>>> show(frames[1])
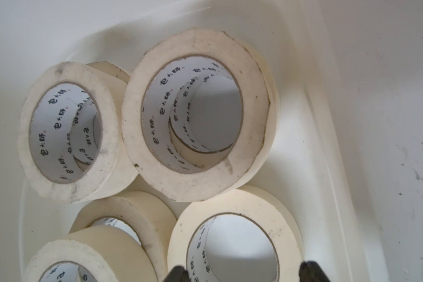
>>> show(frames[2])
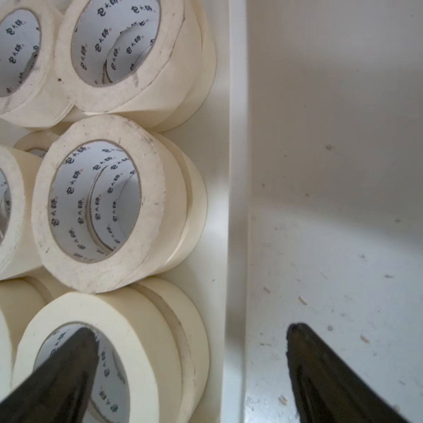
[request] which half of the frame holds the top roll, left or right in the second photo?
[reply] Left
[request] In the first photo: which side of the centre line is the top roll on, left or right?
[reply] Left
